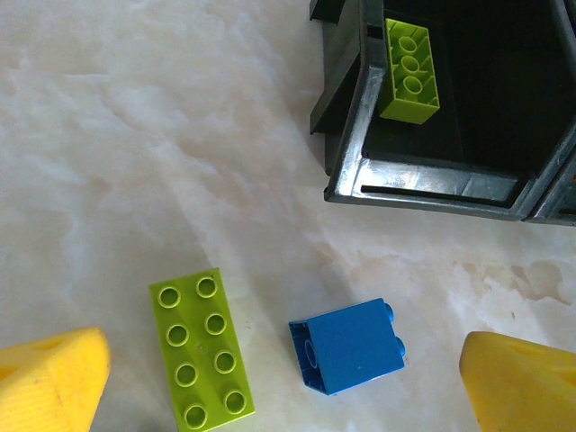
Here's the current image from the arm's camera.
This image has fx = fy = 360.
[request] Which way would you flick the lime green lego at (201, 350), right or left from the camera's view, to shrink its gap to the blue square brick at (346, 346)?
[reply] right
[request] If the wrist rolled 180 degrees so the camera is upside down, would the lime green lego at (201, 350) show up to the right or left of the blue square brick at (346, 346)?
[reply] right
